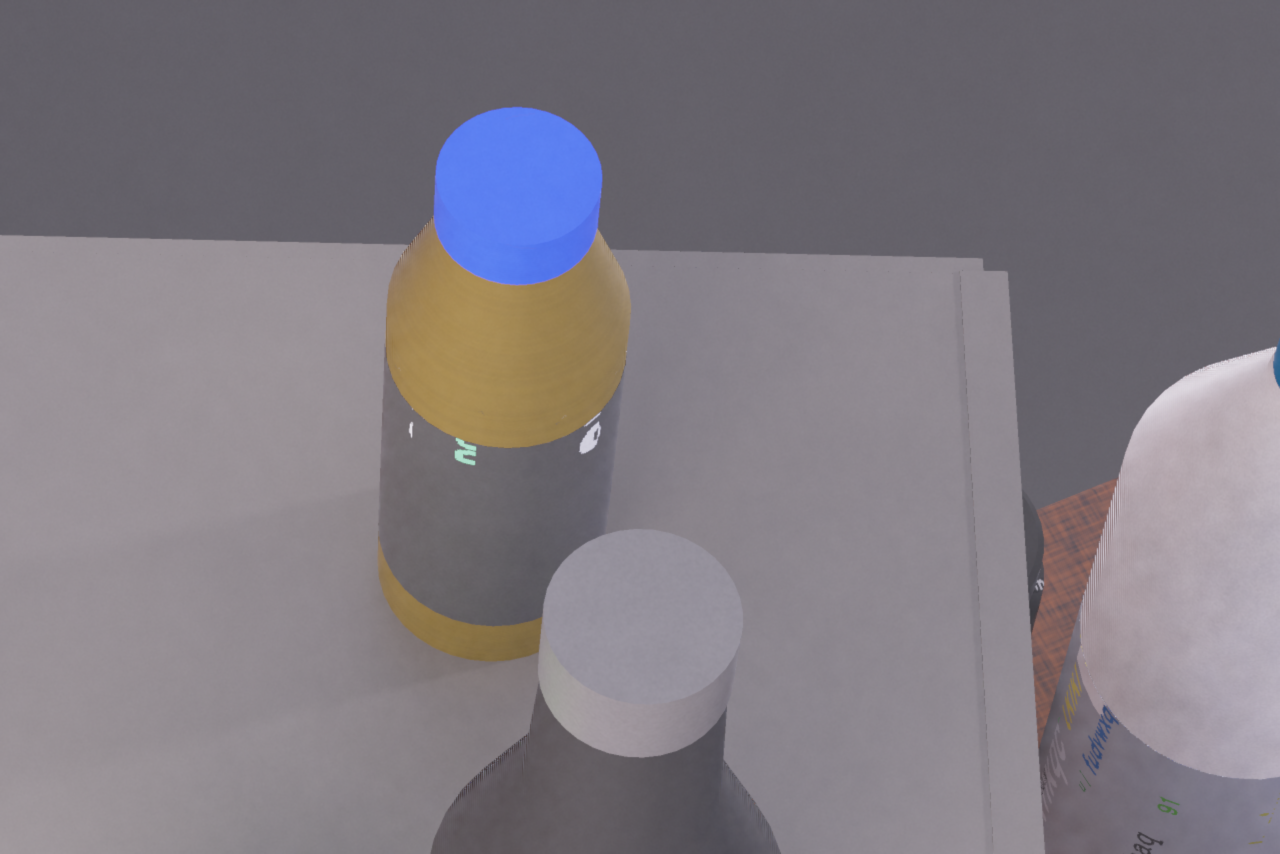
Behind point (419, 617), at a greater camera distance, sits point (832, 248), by 1.34 metres.
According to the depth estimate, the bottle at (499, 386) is 0.89 metres from the camera.
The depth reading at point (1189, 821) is 1.34 metres.
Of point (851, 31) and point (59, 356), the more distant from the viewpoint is point (851, 31).
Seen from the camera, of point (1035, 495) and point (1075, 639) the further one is point (1035, 495).
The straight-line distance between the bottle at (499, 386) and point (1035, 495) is 1.38 metres.
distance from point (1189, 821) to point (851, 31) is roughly 1.09 metres
